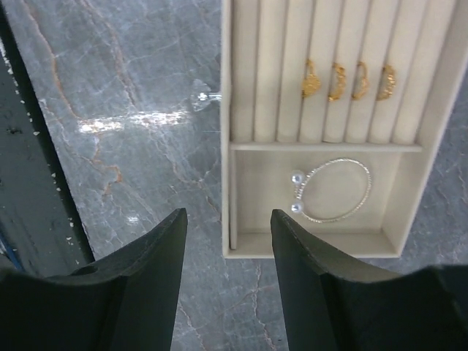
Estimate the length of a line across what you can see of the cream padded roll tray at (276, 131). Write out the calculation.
True span: about 13.3 cm
Edge pixels: (221, 129), (444, 129)
Apparent span = 444 - 221 = 223 px
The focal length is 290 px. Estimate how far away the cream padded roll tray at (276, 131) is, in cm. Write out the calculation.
Depth = focal length * true span / apparent span = 290 * 13.3 / 223 = 17.3 cm
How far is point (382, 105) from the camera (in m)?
0.178
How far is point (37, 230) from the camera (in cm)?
23.0
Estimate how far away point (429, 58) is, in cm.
16.6
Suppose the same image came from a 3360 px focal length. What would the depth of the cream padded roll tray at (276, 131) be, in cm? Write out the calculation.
Depth = focal length * true span / apparent span = 3360 * 13.3 / 223 = 200.4 cm
